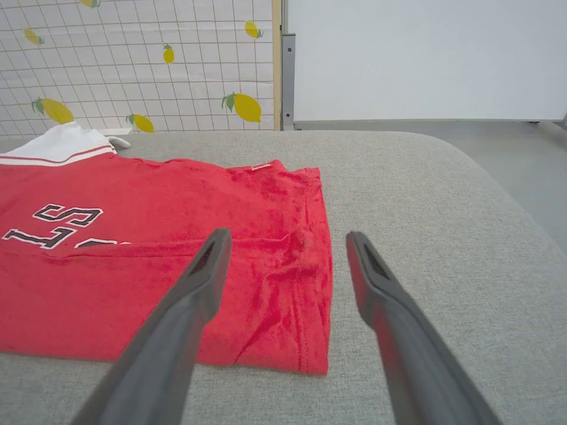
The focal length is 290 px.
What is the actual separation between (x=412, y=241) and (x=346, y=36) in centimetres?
89.4

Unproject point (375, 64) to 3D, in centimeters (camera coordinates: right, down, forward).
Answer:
(31.8, -51.0, 99.6)

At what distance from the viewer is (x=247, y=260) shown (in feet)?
0.795

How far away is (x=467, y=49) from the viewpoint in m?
0.976

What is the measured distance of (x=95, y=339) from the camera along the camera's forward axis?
0.196m

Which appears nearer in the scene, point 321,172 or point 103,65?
point 321,172

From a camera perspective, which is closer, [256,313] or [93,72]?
[256,313]

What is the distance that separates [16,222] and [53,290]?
0.110m

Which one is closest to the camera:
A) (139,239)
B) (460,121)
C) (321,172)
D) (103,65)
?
(139,239)

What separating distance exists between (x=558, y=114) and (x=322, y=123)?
0.958 m

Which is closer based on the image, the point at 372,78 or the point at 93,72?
the point at 93,72

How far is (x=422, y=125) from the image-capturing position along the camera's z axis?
3.816 feet

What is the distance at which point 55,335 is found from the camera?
19.6 cm

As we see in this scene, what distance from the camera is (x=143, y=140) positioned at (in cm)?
42.3

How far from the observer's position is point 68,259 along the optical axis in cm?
24.0

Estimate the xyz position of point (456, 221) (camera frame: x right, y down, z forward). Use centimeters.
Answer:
(17.8, 0.9, 30.0)

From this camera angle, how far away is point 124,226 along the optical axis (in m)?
0.271

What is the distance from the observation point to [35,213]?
0.281 m

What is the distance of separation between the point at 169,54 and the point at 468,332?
89.5 centimetres

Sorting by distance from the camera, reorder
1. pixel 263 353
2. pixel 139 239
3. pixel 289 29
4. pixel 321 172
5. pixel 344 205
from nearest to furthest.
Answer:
pixel 263 353 → pixel 139 239 → pixel 344 205 → pixel 321 172 → pixel 289 29

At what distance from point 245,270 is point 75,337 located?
0.419 feet

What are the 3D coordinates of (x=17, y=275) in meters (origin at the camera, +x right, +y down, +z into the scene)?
(-0.217, 0.052, 0.226)

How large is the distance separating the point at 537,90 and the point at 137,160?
141.1 centimetres
